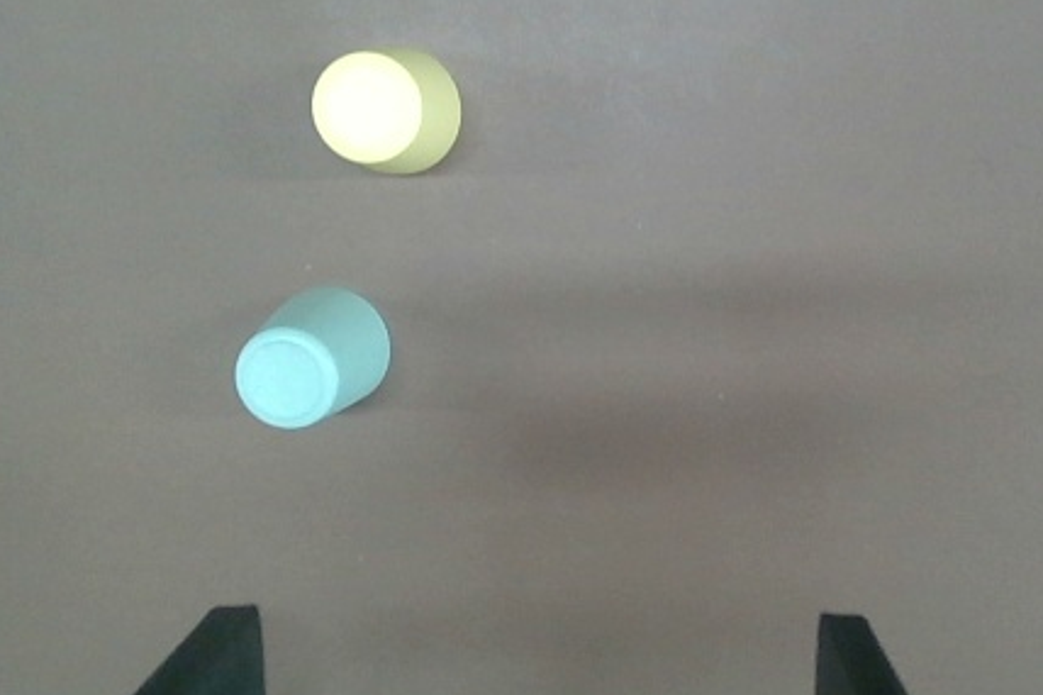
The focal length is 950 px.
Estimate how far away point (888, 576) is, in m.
0.61
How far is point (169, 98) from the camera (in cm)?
56.4
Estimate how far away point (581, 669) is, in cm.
62.5
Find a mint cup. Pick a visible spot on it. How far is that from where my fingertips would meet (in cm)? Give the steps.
Where the fingertips would meet: at (548, 635), depth ≈ 16.4 cm
Mint cup: at (320, 354), depth ≈ 50.1 cm
Ahead = object depth − fingertip depth = 50.1 − 16.4 = 33.7 cm
Right of the fingertips ≈ -14.3 cm
Down from the fingertips ≈ -2.6 cm
Distance = √(ahead² + right² + down²) = √(33.7² + (-14.3)² + (-2.6)²) = 36.7 cm
